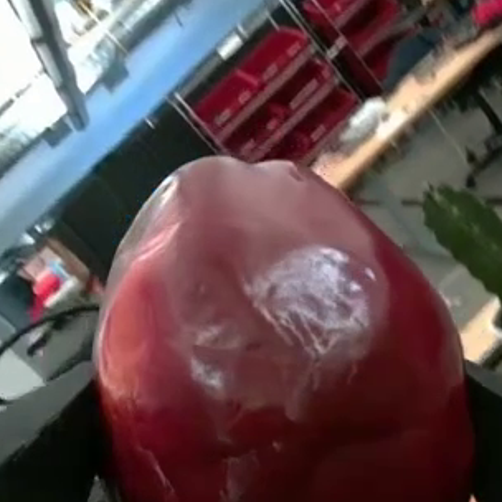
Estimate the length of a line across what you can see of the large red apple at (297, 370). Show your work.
True size: about 5.9 cm
Edges: (98, 370), (463, 370)
Size in the image = 463 - 98 = 365 px
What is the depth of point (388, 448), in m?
0.077
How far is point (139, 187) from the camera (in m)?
4.594
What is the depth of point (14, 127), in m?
4.516
